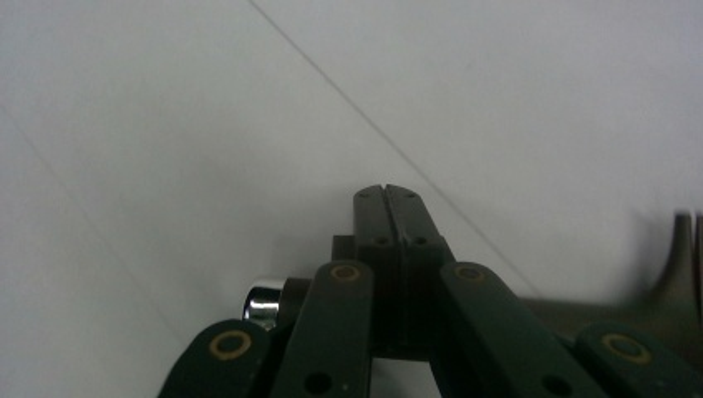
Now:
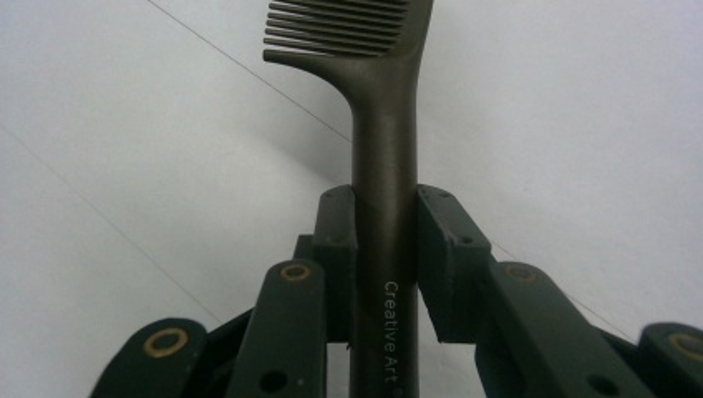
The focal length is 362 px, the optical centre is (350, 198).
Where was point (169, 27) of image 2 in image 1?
[284, 55]
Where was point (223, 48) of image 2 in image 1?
[359, 104]
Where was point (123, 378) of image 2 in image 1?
on the gripper
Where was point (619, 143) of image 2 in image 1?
out of view
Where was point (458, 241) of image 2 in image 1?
on the gripper
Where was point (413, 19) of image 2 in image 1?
out of view
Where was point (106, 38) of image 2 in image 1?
[193, 59]
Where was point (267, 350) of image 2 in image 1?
on the gripper
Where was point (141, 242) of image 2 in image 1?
hidden
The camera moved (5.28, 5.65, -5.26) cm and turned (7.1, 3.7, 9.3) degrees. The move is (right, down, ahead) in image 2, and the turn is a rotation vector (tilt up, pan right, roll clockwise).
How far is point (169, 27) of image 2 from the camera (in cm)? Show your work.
Match in image 1: (284, 55)
Lens distortion: small
Corrected for the turn = (284, 55) rotated by (-7.1, -3.7, -9.3) degrees = (244, 117)
Disparity in y = 117 - 27 = 90 px
Pixels from centre = 117 - 198 = -81 px
Depth = (focal length · move down - pixels from centre · move ahead) / disparity = (362 · 5.65 - (-81) · (-5.26)) / 90 = (2045.3 - 426.06) / 90 = 1619.24 / 90 = 18.0 cm
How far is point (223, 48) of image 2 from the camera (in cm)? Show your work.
Match in image 1: (359, 104)
Lens distortion: small
Corrected for the turn = (359, 104) rotated by (-7.1, -3.7, -9.3) degrees = (324, 152)
Disparity in y = 152 - 48 = 104 px
Pixels from centre = 152 - 198 = -46 px
Depth = (focal length · move down - pixels from centre · move ahead) / disparity = (362 · 5.65 - (-46) · (-5.26)) / 104 = (2045.3 - 241.96) / 104 = 1803.34 / 104 = 17.3 cm
